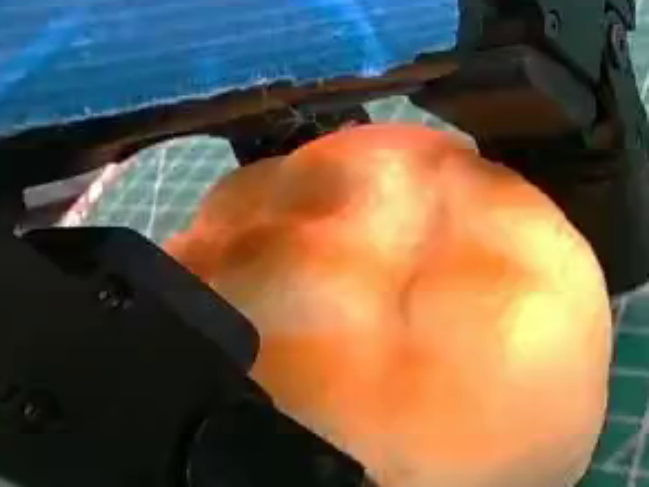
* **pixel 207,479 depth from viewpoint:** 0.086 m
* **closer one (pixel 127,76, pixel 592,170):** pixel 127,76
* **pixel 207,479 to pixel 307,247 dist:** 0.040 m
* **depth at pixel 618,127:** 0.123 m
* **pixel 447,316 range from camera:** 0.114 m
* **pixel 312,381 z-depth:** 0.113 m
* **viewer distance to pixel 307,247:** 0.119 m
